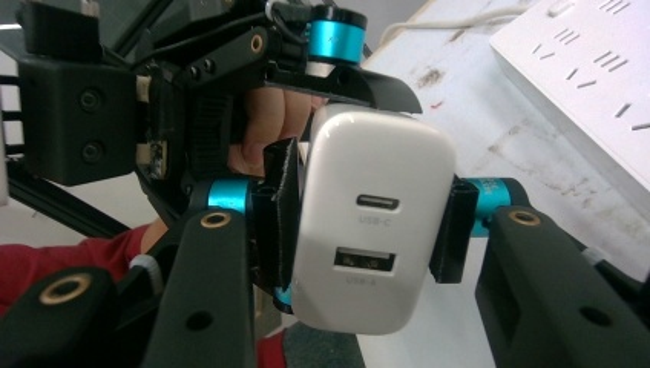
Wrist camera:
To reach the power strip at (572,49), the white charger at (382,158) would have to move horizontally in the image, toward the right.
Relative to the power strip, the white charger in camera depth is closer.
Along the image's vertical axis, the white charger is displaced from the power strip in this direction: down.
